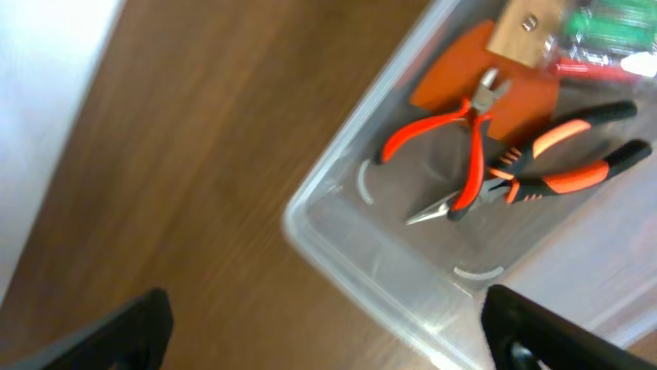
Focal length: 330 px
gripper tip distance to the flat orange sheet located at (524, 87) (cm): 22.7
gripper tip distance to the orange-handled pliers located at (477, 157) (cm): 20.5
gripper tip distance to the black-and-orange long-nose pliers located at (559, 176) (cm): 22.9
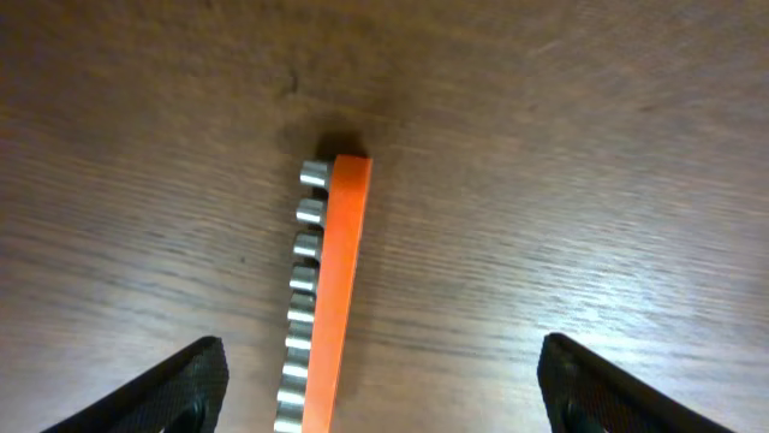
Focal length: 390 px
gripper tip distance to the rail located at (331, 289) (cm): 3.5
